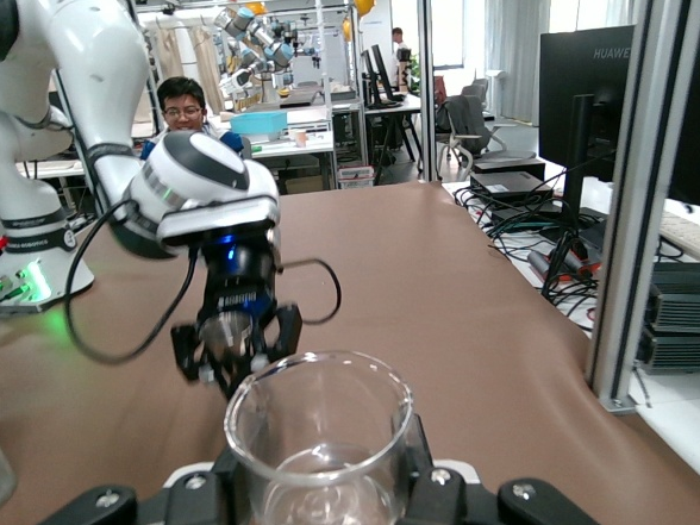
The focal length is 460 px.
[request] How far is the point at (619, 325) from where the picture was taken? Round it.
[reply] 53 cm
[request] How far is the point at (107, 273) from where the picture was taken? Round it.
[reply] 113 cm
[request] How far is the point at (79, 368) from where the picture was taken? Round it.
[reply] 76 cm
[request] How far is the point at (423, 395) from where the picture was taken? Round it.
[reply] 62 cm
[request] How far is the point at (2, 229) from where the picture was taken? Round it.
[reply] 95 cm
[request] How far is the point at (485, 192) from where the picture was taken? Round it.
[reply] 136 cm
